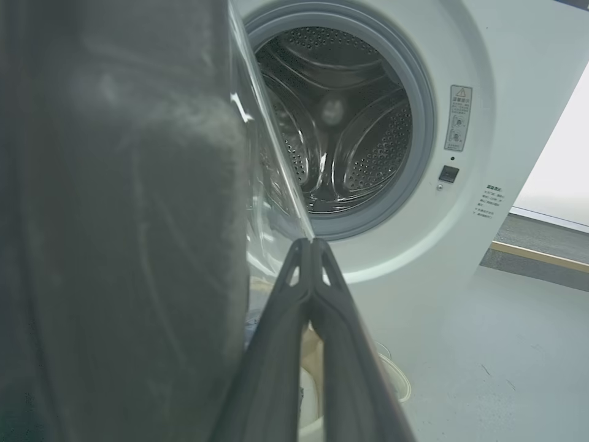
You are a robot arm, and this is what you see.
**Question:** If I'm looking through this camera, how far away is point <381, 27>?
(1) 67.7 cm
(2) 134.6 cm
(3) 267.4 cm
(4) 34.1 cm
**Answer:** 4

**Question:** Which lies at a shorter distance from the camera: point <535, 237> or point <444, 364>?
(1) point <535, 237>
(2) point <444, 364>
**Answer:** 2

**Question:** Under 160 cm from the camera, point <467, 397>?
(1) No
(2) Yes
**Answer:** 2

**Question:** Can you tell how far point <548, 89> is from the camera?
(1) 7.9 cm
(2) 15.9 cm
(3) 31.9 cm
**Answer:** 3

